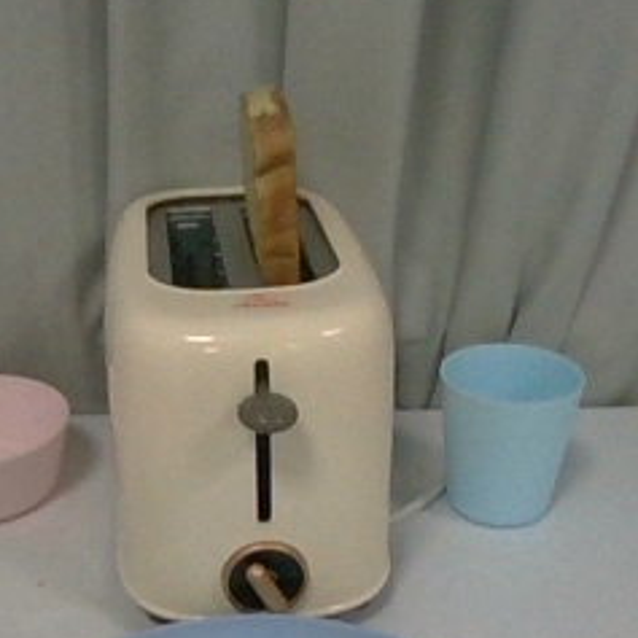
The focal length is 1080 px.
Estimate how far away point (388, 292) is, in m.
0.653
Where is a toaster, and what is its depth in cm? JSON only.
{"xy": [249, 388], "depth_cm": 45.0}
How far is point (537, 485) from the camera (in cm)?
58.8
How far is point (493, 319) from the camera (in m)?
0.675
